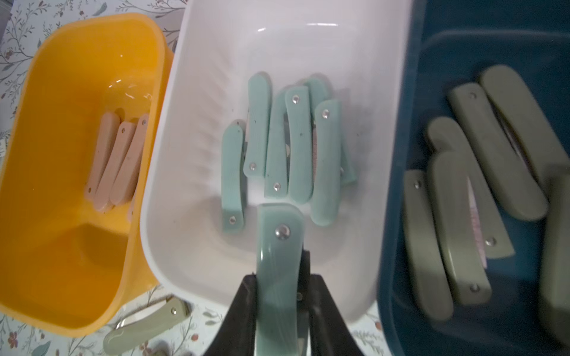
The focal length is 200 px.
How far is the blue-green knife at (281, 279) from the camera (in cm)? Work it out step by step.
Actual span ≈ 1.7 cm
Opposite edges: (256, 279), (298, 280)
Apparent span = √((298 − 256)² + (280 − 279)²) = 42 px
Distance from the camera = focal length × actual span / apparent span = 200 × 1.7 / 42 = 8.1 cm
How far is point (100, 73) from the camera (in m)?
0.24
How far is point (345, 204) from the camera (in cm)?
17.3
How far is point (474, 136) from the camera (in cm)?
14.5
